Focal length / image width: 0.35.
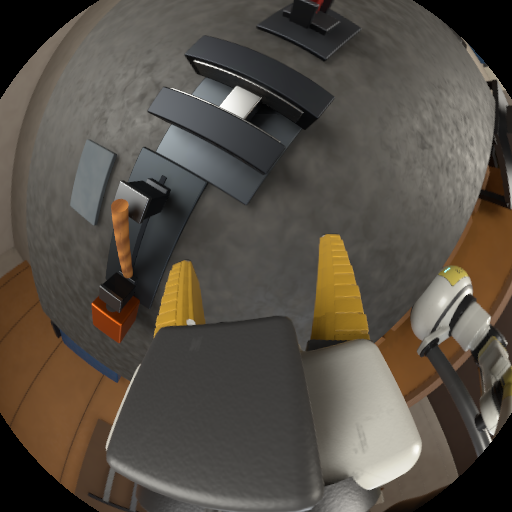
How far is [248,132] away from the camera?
0.187 metres

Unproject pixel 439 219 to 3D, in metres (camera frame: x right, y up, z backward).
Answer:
(0.510, 0.101, -0.309)

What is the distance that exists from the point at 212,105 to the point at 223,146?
62 mm

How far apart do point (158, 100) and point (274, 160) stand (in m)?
0.190

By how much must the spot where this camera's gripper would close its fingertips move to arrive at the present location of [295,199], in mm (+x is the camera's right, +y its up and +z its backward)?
(71, 105, -139)

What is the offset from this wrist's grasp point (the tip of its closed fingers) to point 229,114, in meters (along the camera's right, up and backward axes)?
(-0.033, 0.180, -0.006)

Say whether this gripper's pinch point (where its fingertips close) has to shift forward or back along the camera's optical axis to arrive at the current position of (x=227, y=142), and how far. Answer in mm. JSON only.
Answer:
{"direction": "forward", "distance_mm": 23}

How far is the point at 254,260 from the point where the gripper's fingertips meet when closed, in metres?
0.189

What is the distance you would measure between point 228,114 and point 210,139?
40 mm

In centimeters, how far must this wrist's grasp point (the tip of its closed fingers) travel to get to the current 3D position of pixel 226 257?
19.5

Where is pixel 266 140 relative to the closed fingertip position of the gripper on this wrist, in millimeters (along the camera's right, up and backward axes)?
(13, 146, -22)

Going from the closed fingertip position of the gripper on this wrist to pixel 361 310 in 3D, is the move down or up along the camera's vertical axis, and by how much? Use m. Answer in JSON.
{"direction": "down", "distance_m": 0.020}

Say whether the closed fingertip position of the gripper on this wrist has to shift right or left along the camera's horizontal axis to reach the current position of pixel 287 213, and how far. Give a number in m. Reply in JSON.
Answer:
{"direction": "right", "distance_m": 0.057}

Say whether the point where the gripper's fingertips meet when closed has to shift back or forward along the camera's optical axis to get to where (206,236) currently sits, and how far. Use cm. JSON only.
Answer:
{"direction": "forward", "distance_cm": 16.8}

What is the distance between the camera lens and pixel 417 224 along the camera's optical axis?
319 millimetres

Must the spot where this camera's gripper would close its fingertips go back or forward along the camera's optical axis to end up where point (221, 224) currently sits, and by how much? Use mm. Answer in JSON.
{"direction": "forward", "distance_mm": 158}

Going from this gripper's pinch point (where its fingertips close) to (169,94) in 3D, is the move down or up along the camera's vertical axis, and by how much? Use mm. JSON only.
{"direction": "up", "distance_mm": 224}

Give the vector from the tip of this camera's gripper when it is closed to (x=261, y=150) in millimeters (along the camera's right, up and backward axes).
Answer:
(7, 133, -27)

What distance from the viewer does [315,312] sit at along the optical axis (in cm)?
7.6

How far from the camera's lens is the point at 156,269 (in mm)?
358
